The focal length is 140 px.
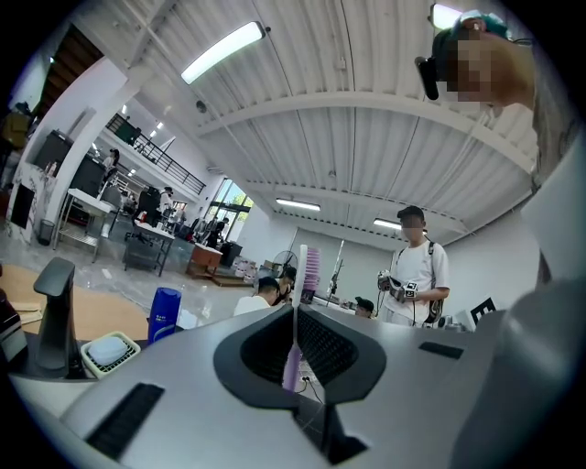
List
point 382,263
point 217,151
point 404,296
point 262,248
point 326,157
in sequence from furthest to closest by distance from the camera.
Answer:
1. point 262,248
2. point 382,263
3. point 217,151
4. point 326,157
5. point 404,296

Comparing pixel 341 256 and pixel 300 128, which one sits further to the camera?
pixel 341 256

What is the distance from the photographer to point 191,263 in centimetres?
268.7

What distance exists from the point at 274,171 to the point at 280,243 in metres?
2.48

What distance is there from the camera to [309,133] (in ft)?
5.59

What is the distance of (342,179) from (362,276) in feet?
9.85

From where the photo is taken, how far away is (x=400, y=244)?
12.410 feet

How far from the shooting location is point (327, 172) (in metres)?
2.38

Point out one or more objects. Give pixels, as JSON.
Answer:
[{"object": "toothbrush", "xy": [310, 272]}]

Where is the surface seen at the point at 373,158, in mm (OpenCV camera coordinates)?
(1168, -1135, 1723)

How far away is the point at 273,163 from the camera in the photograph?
2647mm

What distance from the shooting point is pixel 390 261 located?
3.80m

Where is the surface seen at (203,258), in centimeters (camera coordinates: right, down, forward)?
(-200.7, 51.2, 275.7)

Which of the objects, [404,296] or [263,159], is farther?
[263,159]

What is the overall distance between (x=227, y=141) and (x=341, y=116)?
2178mm

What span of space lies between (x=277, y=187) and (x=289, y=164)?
0.90m

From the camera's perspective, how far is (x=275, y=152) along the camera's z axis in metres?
2.31

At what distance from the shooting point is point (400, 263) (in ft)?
3.06
